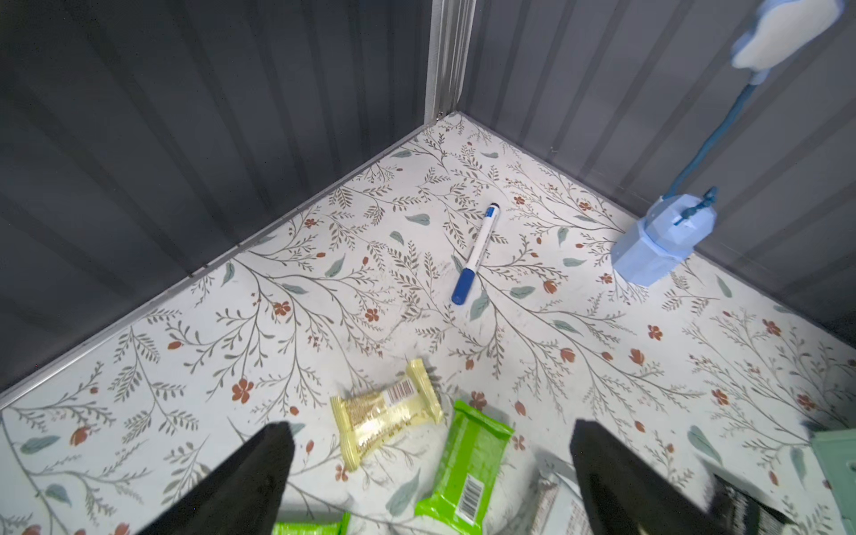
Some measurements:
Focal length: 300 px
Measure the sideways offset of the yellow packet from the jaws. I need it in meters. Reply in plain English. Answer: That's 0.033 metres left.
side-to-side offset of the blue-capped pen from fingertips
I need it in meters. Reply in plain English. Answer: For the blue-capped pen: 0.059 metres right.
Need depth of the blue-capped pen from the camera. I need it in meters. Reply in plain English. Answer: Its depth is about 0.345 metres.
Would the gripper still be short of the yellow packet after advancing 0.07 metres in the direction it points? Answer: yes
